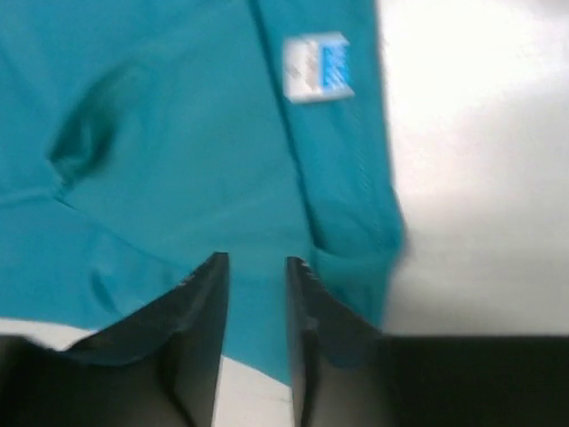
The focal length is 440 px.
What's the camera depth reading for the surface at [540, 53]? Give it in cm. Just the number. 16.0
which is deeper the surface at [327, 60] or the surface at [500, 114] surface at [327, 60]
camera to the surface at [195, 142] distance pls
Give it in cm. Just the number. 22.8
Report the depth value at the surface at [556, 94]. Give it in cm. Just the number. 15.9
